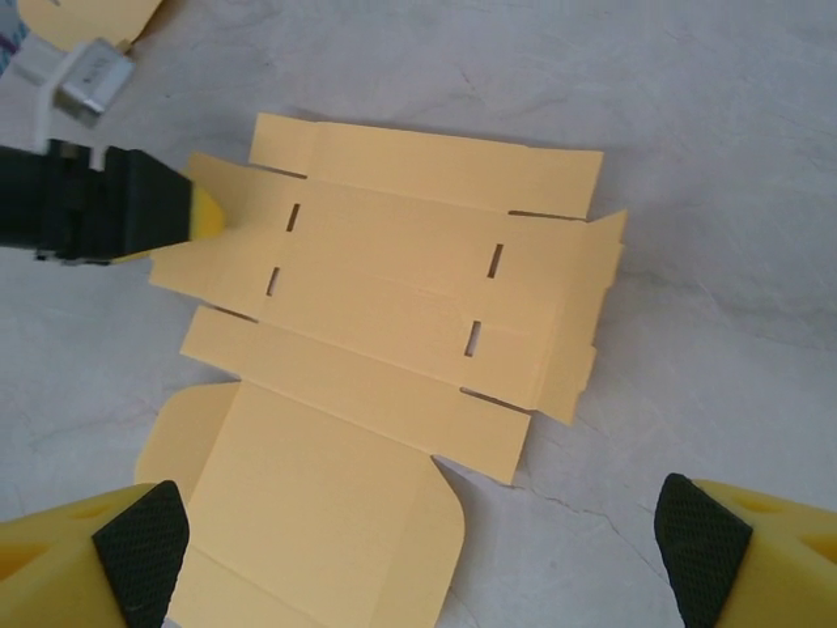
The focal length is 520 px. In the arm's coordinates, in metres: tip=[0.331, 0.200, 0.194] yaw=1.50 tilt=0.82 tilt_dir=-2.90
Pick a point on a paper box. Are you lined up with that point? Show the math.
Paper box: at (406, 287)
Where the gripper would land, going straight down: (535, 488)
Offset right in the picture ~ -0.068 m
Offset up in the picture ~ 0.116 m
Picture right, in the arm's axes = (cos(yaw), sin(yaw)) = (cos(1.50), sin(1.50)) = (0.071, 0.997)
Picture up, in the arm's axes = (-sin(yaw), cos(yaw)) = (-0.997, 0.071)
Move = offset right * picture right + offset up * picture up = -0.068 * (0.071, 0.997) + 0.116 * (-0.997, 0.071) = (-0.120, -0.060) m
Target = tip + move = (0.331, 0.200) + (-0.120, -0.060) = (0.211, 0.140) m
Distance to move = sqrt((-0.120)**2 + (-0.060)**2) = 0.134 m
Lined up (within 0.02 m)? 0.134 >= 0.02, so no
